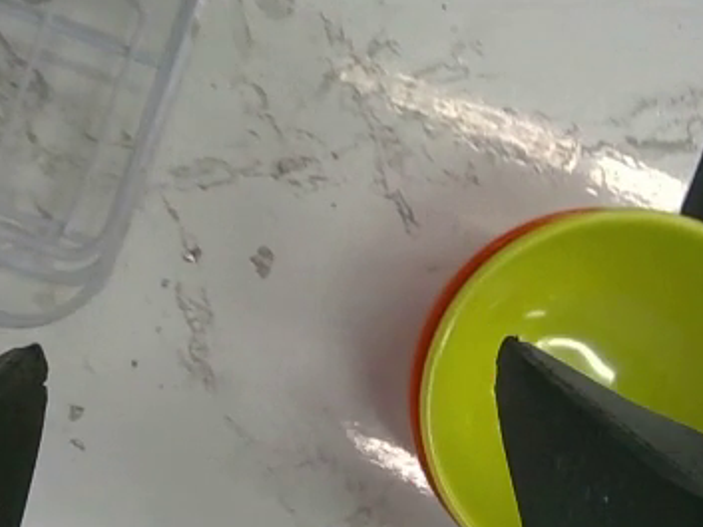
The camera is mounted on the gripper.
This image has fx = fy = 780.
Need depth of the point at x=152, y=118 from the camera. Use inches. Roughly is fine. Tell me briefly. Looking through the camera, the point at x=152, y=118 is about 11 in away.
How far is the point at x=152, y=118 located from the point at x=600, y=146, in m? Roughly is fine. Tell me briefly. The distance of the point at x=152, y=118 from the point at x=600, y=146 is about 0.16 m.
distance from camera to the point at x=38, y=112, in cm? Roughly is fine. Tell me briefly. In this image, the depth of the point at x=38, y=112 is roughly 27 cm.
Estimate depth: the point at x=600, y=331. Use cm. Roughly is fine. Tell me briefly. The distance from the camera to the point at x=600, y=331 is 28 cm.
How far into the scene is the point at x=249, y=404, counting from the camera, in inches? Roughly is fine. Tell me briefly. In camera coordinates, the point at x=249, y=404 has a depth of 11 in.
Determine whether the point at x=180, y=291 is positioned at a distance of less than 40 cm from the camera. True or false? True.
